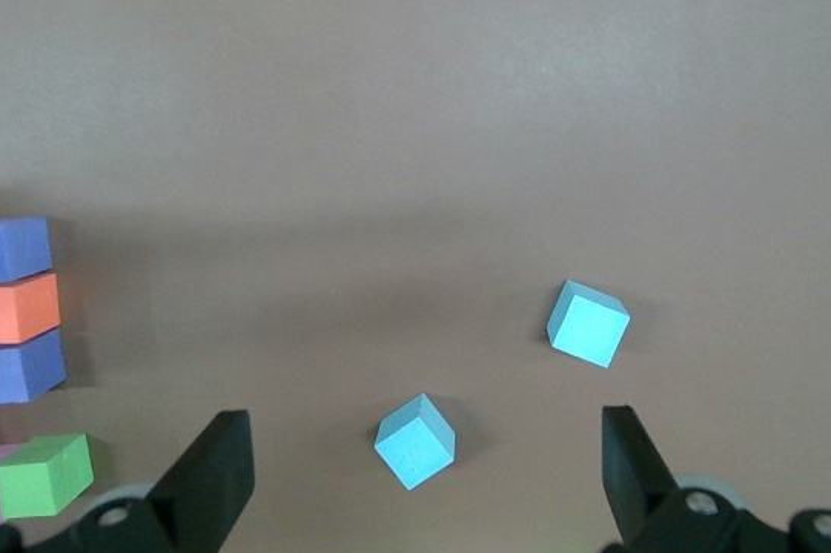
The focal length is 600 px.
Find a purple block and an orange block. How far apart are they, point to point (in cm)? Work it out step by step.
Purple block: pixel (11, 374), depth ≈ 60.4 cm
Orange block: pixel (11, 312), depth ≈ 59.3 cm
Difference across the image ≈ 6.6 cm
Depth difference = 60.4 − 59.3 = 1.1 cm
Total distance = √(difference across the image² + depth difference²) = √(6.6² + 1.1²) = 6.7 cm
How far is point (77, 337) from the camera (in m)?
0.665
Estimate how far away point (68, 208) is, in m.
0.646
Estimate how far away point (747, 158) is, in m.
0.619
